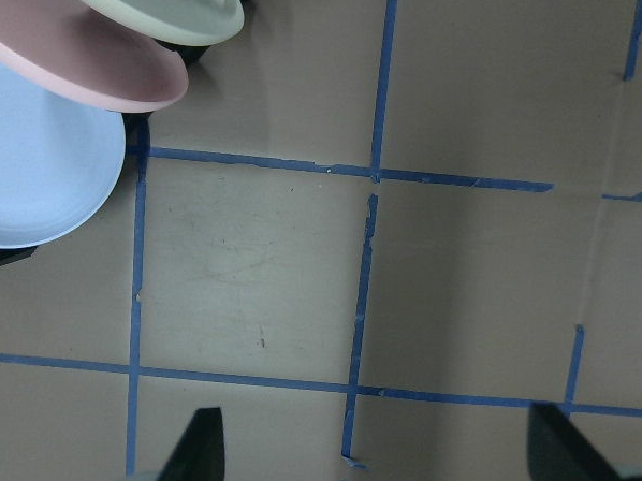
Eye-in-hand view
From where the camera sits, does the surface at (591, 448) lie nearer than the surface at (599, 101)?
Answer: yep
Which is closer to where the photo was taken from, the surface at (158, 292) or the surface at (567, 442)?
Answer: the surface at (567, 442)
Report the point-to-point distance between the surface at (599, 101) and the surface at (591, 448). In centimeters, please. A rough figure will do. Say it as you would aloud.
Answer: forty-seven centimetres
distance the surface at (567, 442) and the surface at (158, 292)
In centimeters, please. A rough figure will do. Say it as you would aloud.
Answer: forty-eight centimetres
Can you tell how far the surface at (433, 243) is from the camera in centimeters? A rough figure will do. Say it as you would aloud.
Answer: fifty-two centimetres
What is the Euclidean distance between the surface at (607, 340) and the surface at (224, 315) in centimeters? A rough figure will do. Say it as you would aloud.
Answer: forty-two centimetres
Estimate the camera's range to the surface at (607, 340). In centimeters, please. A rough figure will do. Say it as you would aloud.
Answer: fifty-four centimetres
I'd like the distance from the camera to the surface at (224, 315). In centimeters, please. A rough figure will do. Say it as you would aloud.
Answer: fifty-four centimetres
